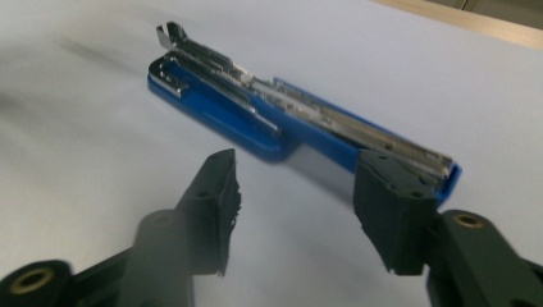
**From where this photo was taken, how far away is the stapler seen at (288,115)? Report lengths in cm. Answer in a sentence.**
Relative to the camera, the stapler seen at (288,115) sits at a depth of 15.5 cm.

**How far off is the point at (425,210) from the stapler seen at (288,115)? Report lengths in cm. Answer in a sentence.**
The distance separating the stapler seen at (288,115) and the point at (425,210) is roughly 9.7 cm.

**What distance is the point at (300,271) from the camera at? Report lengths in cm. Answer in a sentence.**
The distance from the camera to the point at (300,271) comes out to 13.2 cm.

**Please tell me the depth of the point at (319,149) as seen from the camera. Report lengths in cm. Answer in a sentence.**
From where the picture was taken, the point at (319,149) is about 15.2 cm away.

